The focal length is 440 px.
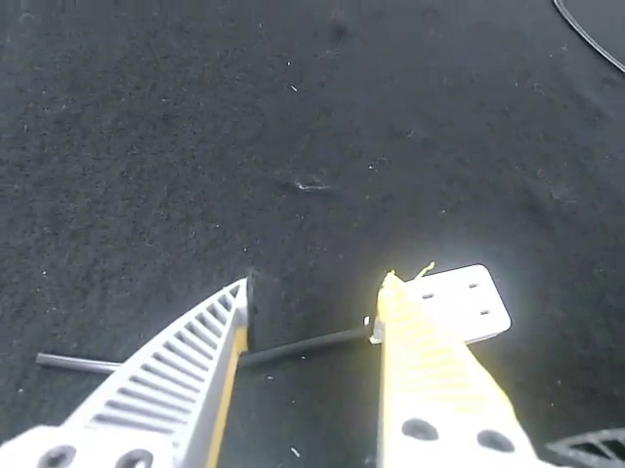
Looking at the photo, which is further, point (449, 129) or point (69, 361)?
point (449, 129)

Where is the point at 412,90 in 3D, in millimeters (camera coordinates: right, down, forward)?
(67, -84, 270)

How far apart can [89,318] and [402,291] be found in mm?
130

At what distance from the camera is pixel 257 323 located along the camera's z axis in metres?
0.187

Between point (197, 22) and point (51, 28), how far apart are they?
0.086m

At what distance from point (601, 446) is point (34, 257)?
246mm

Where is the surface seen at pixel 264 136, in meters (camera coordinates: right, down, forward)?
(-0.020, -0.049, 0.239)

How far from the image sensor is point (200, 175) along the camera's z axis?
0.727ft

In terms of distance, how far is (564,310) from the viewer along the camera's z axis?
0.205 meters

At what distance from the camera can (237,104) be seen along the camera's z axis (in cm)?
24.9

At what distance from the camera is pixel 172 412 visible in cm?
8.1

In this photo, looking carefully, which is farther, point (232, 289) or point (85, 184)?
point (85, 184)

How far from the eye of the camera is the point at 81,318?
0.593ft

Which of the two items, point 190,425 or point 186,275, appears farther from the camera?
point 186,275

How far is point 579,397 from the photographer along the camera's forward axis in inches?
7.31

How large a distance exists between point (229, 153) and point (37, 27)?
148mm

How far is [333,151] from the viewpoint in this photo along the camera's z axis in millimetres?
239

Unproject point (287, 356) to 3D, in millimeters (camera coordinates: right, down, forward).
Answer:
(-6, 52, 182)

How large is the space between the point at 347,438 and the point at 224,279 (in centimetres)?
8.1

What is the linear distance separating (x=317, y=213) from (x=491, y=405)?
145mm

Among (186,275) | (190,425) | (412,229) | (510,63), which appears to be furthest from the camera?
(510,63)

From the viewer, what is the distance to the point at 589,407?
0.184 metres

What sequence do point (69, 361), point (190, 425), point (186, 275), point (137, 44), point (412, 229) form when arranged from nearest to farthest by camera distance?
point (190, 425) → point (69, 361) → point (186, 275) → point (412, 229) → point (137, 44)
